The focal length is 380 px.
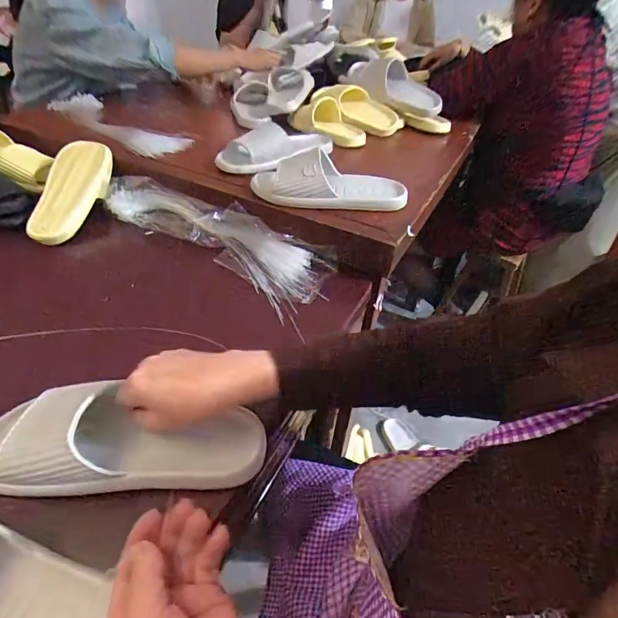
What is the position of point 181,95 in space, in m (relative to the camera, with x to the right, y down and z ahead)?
(-0.344, -0.574, 1.024)

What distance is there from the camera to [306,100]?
953mm

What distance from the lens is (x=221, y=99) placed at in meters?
1.084

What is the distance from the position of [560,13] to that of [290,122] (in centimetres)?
66.4

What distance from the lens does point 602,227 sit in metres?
1.313

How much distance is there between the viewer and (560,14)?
878mm

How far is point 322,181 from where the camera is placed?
609 millimetres

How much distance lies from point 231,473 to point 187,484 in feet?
0.134

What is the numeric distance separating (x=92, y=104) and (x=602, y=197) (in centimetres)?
150.2

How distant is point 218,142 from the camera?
124.2 cm

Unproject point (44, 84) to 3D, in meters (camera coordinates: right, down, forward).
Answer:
(-0.710, -0.602, 1.021)

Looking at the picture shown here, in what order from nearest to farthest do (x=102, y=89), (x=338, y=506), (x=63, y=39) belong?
(x=338, y=506)
(x=63, y=39)
(x=102, y=89)

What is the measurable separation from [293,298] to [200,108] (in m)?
0.808

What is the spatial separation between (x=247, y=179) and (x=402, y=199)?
28.5cm

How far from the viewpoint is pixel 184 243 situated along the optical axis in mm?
668

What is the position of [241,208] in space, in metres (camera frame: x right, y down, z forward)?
(-0.112, -0.168, 0.637)

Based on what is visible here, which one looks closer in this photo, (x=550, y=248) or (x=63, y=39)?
(x=63, y=39)

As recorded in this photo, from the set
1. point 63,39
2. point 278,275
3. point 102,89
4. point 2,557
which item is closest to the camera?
point 2,557

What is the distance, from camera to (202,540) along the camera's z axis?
26.8 centimetres

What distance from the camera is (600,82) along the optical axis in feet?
3.315

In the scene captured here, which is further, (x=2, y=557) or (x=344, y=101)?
(x=344, y=101)

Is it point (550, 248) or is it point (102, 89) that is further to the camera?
point (550, 248)

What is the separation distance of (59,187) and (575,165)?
129.9 cm
